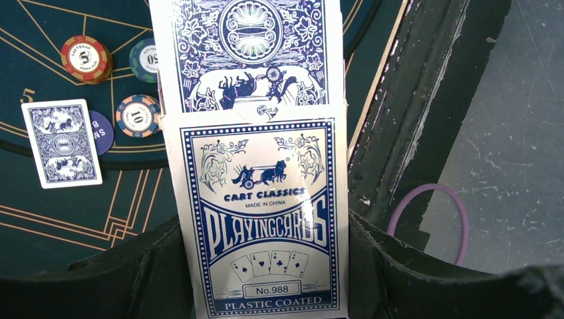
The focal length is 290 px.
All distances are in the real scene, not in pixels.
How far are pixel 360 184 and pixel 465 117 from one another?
14.8 centimetres

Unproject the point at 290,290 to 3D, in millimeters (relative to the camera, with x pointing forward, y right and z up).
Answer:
(112, 1, -51)

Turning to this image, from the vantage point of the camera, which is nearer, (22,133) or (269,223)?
(269,223)

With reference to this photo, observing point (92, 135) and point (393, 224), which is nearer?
point (92, 135)

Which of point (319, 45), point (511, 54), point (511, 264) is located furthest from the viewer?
point (511, 264)

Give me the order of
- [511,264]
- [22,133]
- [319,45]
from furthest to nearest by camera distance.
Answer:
[511,264] → [22,133] → [319,45]

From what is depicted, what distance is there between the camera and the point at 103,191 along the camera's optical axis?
0.31 meters

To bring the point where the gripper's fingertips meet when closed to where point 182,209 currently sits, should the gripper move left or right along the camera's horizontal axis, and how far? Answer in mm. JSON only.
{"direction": "left", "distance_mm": 30}

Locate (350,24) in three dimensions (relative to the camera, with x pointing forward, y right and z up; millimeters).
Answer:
(306, 69, 149)

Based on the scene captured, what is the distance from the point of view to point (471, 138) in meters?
0.34

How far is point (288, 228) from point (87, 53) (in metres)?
0.28

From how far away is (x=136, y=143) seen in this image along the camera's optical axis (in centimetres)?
30.0

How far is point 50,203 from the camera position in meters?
0.30

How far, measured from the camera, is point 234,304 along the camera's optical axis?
83 mm

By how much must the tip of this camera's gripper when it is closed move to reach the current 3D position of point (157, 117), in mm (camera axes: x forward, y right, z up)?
(131, -119, 68)

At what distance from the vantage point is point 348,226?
0.362 ft

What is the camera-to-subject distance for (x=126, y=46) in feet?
0.94

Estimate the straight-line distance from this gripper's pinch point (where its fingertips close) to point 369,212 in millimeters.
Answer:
224

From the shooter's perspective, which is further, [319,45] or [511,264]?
[511,264]

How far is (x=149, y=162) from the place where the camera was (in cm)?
30.6

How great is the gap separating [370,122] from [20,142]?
1.216 feet

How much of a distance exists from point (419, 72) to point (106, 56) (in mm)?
327

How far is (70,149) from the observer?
0.29m

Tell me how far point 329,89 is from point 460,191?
1.055ft

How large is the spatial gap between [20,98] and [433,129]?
44.1 cm

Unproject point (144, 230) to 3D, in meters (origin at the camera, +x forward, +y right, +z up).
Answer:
(0.318, -0.159, -0.077)

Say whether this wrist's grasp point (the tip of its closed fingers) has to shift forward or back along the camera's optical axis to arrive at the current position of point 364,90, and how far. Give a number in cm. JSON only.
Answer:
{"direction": "forward", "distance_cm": 17.4}
